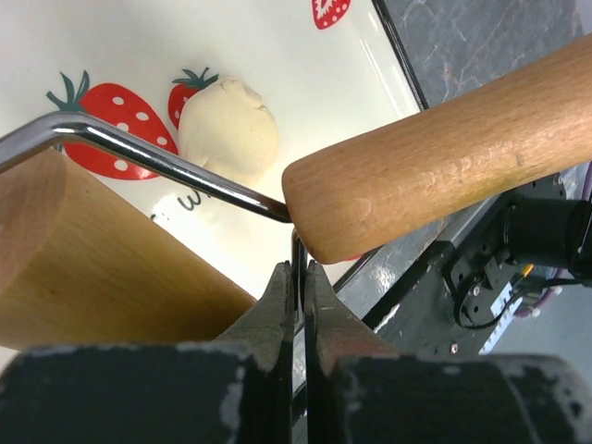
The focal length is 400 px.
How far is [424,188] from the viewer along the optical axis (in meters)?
0.095

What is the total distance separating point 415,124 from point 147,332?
0.266ft

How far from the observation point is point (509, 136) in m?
0.093

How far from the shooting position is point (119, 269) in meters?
0.086

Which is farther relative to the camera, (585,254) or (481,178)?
(585,254)

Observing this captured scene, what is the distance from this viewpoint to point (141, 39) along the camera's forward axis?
20.8cm

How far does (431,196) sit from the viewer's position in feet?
0.315

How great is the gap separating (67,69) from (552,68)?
19.9 cm

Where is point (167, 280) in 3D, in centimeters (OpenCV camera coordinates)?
(-3.0, 1.4, 9.6)

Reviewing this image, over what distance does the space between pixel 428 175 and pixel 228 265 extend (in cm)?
16.6

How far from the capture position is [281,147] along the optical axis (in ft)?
0.833

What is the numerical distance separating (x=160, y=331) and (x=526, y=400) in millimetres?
82

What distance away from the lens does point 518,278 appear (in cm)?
39.2

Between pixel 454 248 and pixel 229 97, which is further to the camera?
pixel 454 248

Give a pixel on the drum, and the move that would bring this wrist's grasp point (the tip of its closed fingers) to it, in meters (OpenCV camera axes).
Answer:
[66, 259], offset (-0.046, -0.012, -0.072)

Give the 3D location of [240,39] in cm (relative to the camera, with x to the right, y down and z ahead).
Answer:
(-3.3, -10.7, 23.5)

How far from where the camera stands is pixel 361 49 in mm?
281
